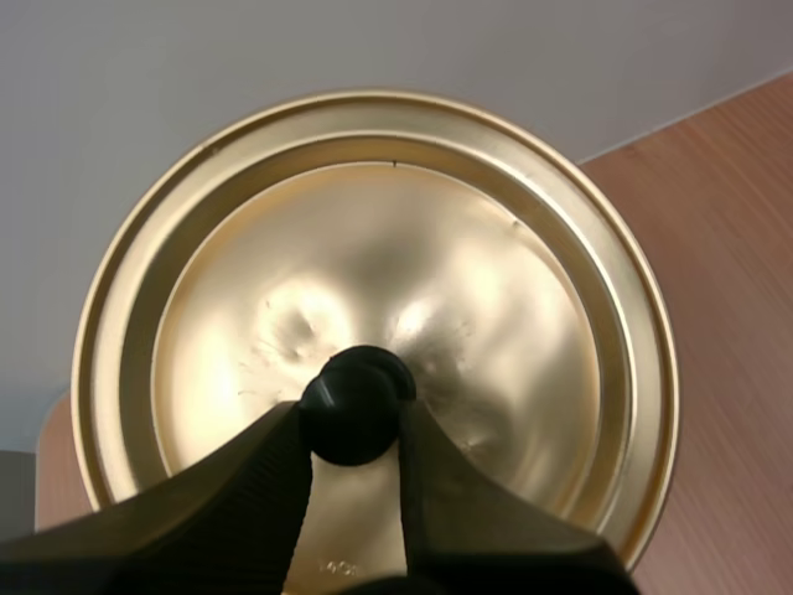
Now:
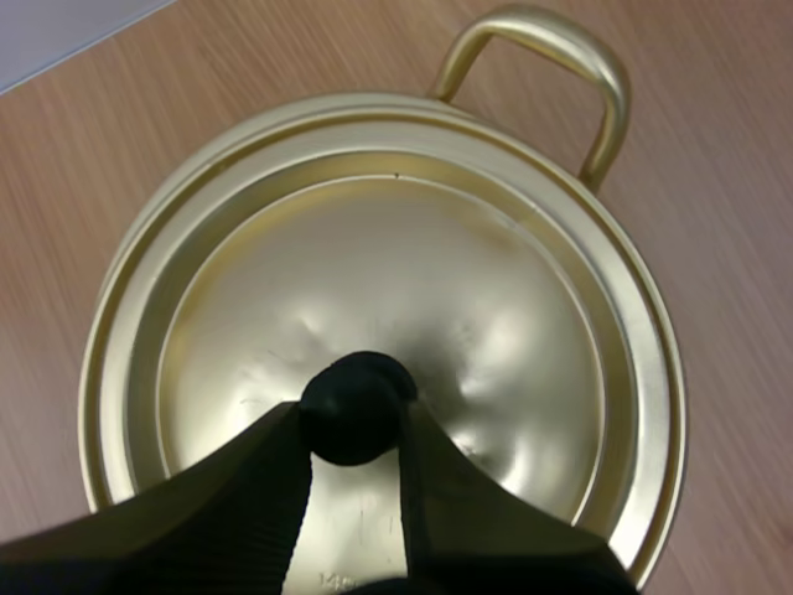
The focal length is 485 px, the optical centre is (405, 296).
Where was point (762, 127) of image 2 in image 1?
[730, 347]
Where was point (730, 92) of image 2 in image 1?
[706, 325]
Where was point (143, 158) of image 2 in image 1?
hidden
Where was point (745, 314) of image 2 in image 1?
[730, 472]
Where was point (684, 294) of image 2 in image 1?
[685, 454]
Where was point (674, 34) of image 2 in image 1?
[667, 289]
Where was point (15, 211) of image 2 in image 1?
hidden
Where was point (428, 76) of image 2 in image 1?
hidden
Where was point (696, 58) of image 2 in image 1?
[682, 304]
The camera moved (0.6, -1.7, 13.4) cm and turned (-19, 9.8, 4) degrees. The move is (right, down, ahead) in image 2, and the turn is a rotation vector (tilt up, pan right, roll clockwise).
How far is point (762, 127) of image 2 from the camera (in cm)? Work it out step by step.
Same point in image 1: (730, 347)
Lens distortion: small
With the camera's turn undone = (730, 347) rotated by (19, -9.8, -4) degrees = (625, 168)
Shift in x = 625 − 762 = -137 px
Pixels from centre = 625 − 405 = 220 px
Depth = (focal length × move right − pixels from centre × move ahead) ÷ shift = (485 × 0.6 − 220 × 13.4) ÷ (-137) = (291 − 2948) ÷ (-137) = -2657 ÷ (-137) = 19.4 cm
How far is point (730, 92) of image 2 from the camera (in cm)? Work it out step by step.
Same point in image 1: (706, 325)
Lens distortion: small
With the camera's turn undone = (706, 325) rotated by (19, -9.8, -4) degrees = (606, 147)
Shift in x = 606 − 730 = -124 px
Pixels from centre = 606 − 405 = 201 px
Depth = (focal length × move right − pixels from centre × move ahead) ÷ shift = (485 × 0.6 − 201 × 13.4) ÷ (-124) = (291 − 2693.4) ÷ (-124) = -2402.4 ÷ (-124) = 19.4 cm
